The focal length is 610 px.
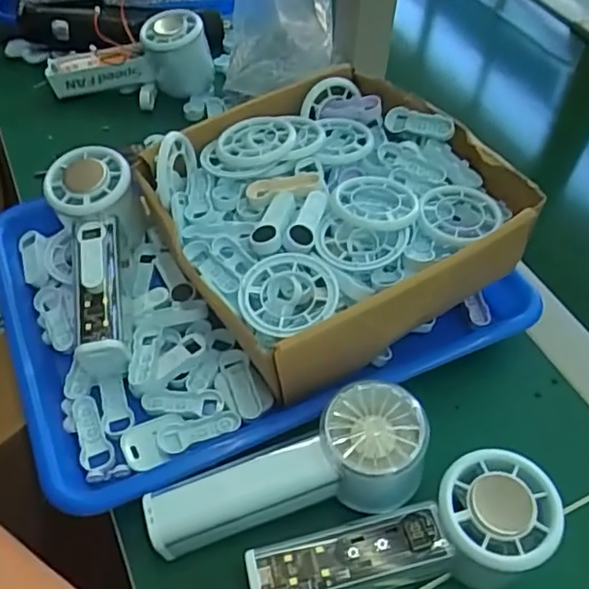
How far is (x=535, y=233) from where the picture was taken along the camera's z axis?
86.7cm

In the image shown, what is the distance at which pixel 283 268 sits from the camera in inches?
14.38

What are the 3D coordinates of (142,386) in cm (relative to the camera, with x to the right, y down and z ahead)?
(-9.4, 5.7, 37.7)

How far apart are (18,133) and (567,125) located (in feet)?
2.074

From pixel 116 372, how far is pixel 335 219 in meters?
0.170

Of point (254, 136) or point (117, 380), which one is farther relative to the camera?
point (254, 136)

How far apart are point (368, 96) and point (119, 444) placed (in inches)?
11.69

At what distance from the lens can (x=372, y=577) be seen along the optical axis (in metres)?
0.296

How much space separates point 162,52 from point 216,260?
0.269 metres

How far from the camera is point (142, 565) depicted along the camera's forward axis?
327mm

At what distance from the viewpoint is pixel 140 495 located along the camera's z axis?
324mm

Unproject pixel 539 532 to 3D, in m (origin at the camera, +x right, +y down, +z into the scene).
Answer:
(0.115, 0.112, 0.285)

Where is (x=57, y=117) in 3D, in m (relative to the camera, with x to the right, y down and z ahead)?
(-0.226, -0.169, 0.578)

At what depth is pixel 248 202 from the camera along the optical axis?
1.340ft

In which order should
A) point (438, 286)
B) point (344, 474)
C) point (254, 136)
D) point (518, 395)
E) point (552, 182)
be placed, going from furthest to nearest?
1. point (552, 182)
2. point (254, 136)
3. point (518, 395)
4. point (438, 286)
5. point (344, 474)

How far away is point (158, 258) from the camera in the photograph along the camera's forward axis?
1.474 ft

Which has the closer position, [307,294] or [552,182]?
[307,294]

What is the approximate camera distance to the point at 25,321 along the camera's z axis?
411 millimetres

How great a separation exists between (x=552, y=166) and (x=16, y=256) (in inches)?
26.20

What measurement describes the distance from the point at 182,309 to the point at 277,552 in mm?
174

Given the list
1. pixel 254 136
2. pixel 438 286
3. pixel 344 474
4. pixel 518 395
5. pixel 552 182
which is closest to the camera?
pixel 344 474

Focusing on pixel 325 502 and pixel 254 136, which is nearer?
pixel 325 502

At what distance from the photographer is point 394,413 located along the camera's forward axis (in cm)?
32.3
